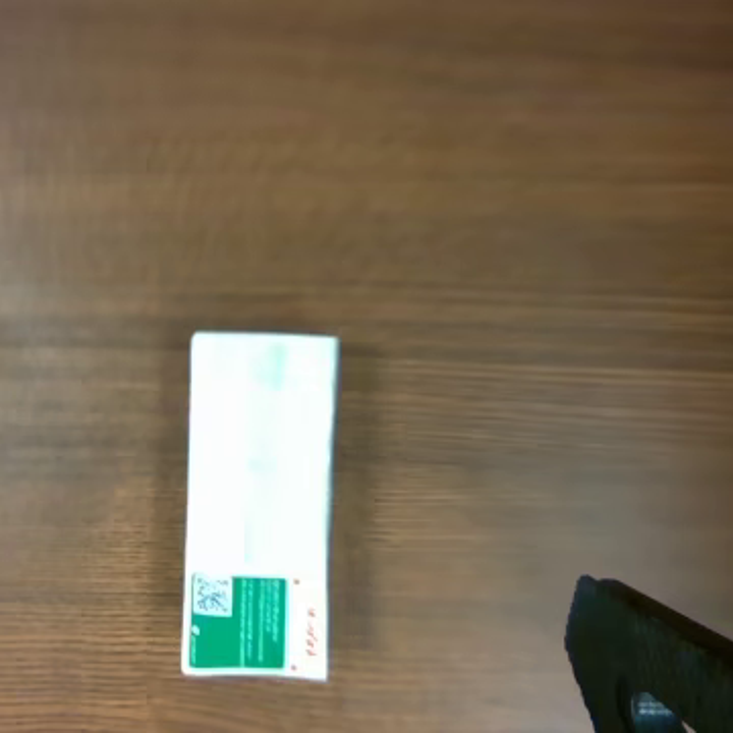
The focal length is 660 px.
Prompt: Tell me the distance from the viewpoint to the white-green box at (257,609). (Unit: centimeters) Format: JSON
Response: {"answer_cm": 23.1}

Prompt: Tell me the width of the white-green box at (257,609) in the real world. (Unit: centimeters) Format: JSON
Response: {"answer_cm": 5.0}

